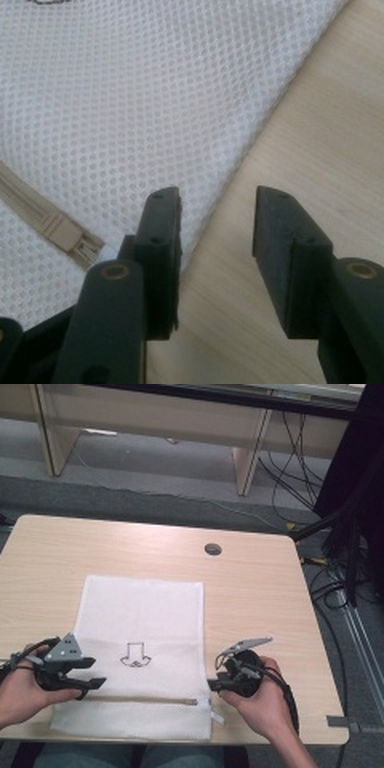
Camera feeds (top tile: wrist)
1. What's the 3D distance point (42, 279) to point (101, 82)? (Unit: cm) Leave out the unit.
8.6
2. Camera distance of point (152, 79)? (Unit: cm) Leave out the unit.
15.0
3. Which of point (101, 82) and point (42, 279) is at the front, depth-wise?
point (42, 279)
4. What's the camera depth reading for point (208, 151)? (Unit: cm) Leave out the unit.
13.8
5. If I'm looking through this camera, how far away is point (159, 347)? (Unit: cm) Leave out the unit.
12.6
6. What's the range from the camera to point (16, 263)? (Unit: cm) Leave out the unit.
12.3
